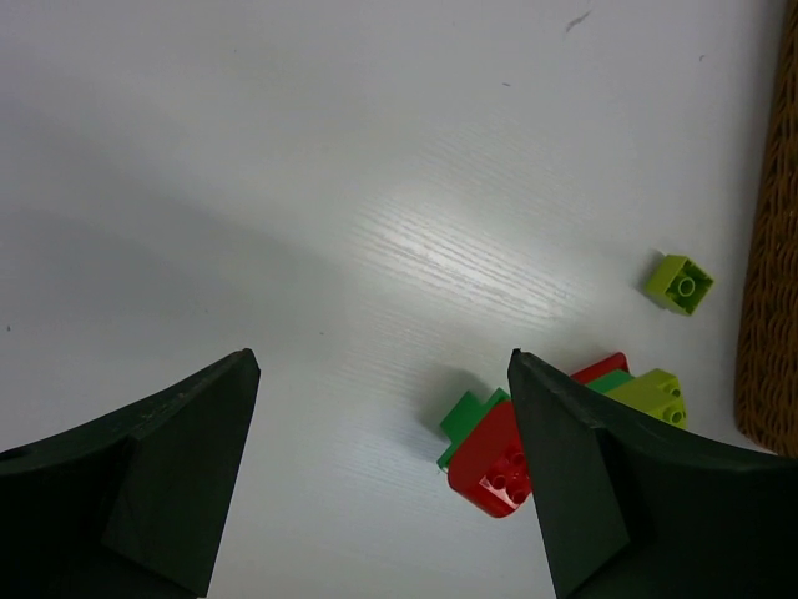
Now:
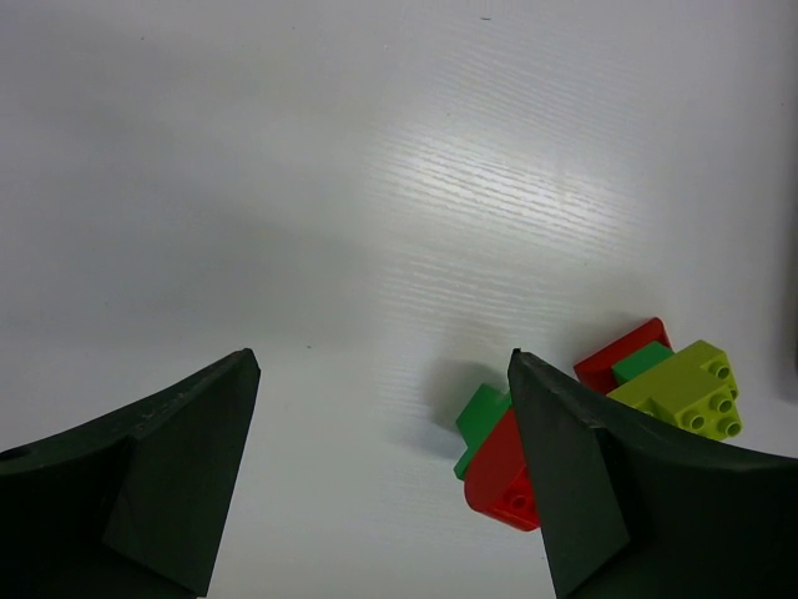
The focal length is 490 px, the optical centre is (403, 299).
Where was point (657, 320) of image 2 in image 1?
[621, 354]
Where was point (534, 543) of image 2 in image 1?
[497, 561]
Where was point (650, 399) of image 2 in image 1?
hidden
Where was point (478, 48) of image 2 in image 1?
[495, 105]
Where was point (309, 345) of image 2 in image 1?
[321, 332]
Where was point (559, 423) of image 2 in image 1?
on the gripper
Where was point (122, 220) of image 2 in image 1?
[180, 196]
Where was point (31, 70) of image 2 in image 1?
[136, 63]
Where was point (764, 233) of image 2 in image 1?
[710, 292]
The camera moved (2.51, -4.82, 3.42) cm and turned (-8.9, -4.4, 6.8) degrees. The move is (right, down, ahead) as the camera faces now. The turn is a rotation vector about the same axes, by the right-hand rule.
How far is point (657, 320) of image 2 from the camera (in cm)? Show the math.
In image 1: (621, 354)
Lens distortion: small
Without the rotation = (621, 354) rotated by (8.9, 4.4, -6.8) degrees = (668, 249)
Shift in y = 249 - 320 = -71 px
Pixels from centre = 249 - 299 = -50 px
Depth = (focal length × move down - pixels from centre × move ahead) / shift = (490 × (-4.82) - (-50) × 3.42) / (-71) = (-2361.8 - (-171)) / (-71) = -2190.8 / (-71) = 30.9 cm
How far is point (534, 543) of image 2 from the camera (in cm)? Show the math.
In image 1: (497, 561)
Lens distortion: small
Without the rotation = (497, 561) rotated by (8.9, 4.4, -6.8) degrees = (554, 460)
Shift in y = 460 - 543 = -83 px
Pixels from centre = 460 - 299 = 161 px
Depth = (focal length × move down - pixels from centre × move ahead) / shift = (490 × (-4.82) - 161 × 3.42) / (-83) = (-2361.8 - 550.62) / (-83) = -2912.42 / (-83) = 35.1 cm
